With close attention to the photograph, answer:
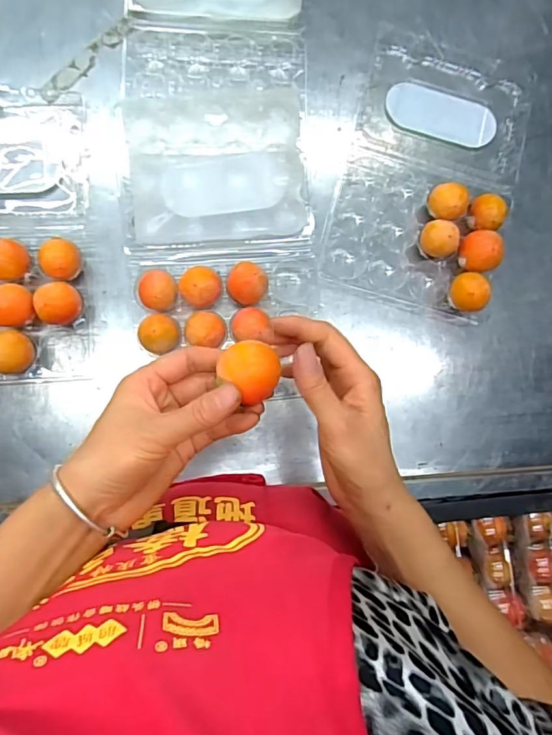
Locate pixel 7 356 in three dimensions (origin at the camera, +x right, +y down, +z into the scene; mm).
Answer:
(-255, -11, 472)

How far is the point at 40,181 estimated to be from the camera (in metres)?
0.537

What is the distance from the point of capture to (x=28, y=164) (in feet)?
1.758

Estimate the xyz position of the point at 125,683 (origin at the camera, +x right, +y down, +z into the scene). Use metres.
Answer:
(-0.061, 0.128, 0.201)

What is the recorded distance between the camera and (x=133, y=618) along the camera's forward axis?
0.240 metres

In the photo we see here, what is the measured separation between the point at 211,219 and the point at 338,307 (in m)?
0.168

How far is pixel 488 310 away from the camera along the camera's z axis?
1.896 ft

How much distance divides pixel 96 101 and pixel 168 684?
1.881 ft

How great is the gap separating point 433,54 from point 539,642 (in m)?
0.685

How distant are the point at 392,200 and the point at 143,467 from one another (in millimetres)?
422

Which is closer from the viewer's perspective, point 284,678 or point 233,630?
point 284,678

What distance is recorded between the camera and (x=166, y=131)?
1.746 ft

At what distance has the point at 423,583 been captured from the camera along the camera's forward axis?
0.346 m

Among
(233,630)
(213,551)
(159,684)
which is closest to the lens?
(159,684)

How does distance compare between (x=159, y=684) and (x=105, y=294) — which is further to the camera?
(x=105, y=294)

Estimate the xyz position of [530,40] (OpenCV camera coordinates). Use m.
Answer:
(0.314, -0.405, 0.615)

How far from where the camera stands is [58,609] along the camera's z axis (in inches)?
10.03

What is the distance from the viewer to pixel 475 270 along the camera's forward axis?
0.534 metres

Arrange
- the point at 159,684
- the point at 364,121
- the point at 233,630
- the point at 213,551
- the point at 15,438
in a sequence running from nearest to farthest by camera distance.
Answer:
the point at 159,684, the point at 233,630, the point at 213,551, the point at 15,438, the point at 364,121

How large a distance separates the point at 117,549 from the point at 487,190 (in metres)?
0.535

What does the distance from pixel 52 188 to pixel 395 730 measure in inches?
22.08

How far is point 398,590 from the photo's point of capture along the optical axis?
305mm

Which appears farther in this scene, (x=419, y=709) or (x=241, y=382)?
(x=241, y=382)
